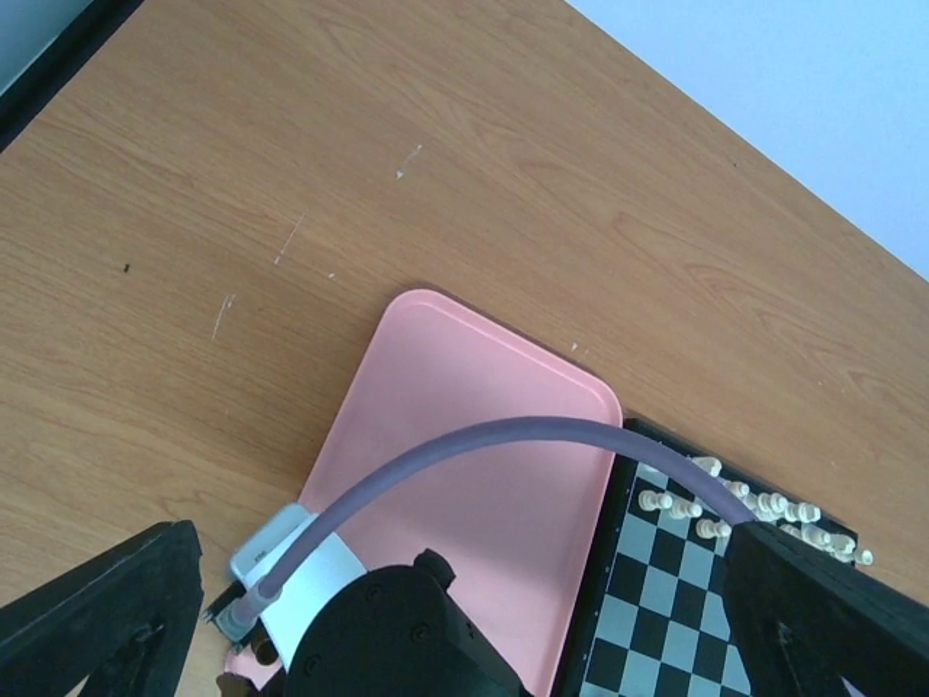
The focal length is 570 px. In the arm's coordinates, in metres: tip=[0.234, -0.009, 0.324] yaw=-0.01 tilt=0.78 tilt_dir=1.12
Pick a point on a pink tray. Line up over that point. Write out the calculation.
Pink tray: at (508, 511)
Spot straight below the gripper: (281, 513)
Error right in the picture: about 0.167 m
Error up in the picture: about 0.001 m
Picture right, in the arm's axes = (cos(yaw), sin(yaw)) = (cos(-0.01), sin(-0.01)) = (1.000, -0.010)
Picture up, in the arm's axes = (-sin(yaw), cos(yaw)) = (0.010, 1.000)
Move = error right * picture right + error up * picture up = 0.167 * (1.000, -0.010) + 0.001 * (0.010, 1.000) = (0.167, -0.001) m
New position = tip + move = (0.234, -0.009) + (0.167, -0.001) = (0.401, -0.010) m
Length of the move = sqrt(0.167^2 + (-0.001)^2) = 0.167 m
Lined up already (within 0.02 m)? 0.167 >= 0.02, so no
